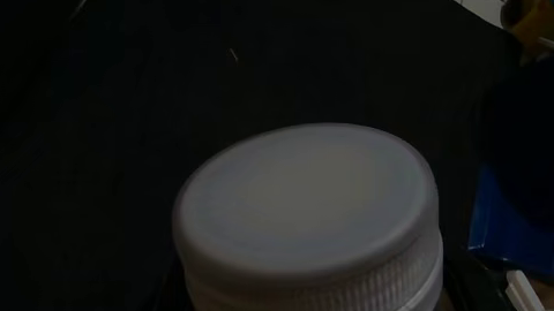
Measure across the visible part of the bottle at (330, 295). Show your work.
Actual size ≈ 3.5 cm
Edge pixels: (195, 310), (441, 283)
Size in the image = √((441 - 195)² + (310 - 283)²) = 247 px
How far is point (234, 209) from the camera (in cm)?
6.5
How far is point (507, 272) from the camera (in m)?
0.645
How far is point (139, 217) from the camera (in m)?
0.519
